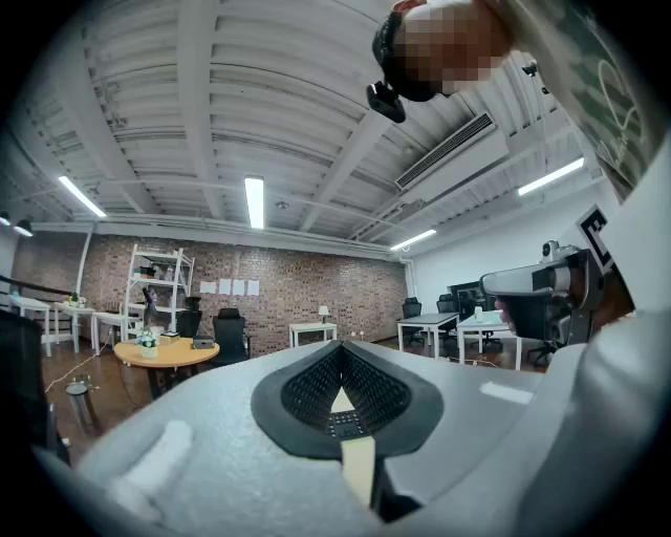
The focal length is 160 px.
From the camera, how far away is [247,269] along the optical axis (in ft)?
9.247

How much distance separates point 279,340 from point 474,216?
15.350ft

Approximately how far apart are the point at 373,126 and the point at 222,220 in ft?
8.476

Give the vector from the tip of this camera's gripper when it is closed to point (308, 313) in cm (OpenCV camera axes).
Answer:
(-61.4, 96.5, 308.1)

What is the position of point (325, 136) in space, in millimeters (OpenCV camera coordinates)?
(-136, -1421, 1471)

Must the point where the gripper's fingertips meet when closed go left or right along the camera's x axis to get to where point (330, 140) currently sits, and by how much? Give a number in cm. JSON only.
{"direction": "left", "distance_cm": 8.7}

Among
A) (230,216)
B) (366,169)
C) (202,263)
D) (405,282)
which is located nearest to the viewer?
(366,169)

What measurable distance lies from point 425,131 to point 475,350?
137.73 inches

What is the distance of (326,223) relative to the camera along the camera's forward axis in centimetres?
336.5

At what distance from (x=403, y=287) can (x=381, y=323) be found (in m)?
1.377

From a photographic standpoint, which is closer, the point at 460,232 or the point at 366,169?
the point at 366,169

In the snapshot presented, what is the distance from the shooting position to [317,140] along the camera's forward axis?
1505mm

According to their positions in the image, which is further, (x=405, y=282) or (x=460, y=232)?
(x=405, y=282)

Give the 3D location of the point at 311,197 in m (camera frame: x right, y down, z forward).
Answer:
(-0.439, -1.137, 2.544)

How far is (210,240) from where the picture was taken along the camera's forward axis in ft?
8.088

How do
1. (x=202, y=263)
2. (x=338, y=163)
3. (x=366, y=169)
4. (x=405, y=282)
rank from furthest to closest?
(x=405, y=282) > (x=202, y=263) > (x=366, y=169) > (x=338, y=163)

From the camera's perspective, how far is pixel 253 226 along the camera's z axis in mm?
2193

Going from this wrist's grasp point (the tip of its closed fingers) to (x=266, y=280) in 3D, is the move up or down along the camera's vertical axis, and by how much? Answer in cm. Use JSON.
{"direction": "down", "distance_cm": 26.4}

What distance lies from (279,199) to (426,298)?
4.418m

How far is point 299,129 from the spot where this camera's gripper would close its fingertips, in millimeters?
1987

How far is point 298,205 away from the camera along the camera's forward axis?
268.8 centimetres

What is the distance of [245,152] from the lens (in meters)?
1.526

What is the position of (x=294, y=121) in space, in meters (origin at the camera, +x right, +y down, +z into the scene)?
(-0.444, -1.461, 1.247)

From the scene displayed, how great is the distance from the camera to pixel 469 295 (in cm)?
324.2

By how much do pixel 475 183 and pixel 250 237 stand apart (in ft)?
12.735

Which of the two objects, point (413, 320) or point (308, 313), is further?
point (308, 313)

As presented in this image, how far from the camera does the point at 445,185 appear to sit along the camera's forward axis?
177.7 cm
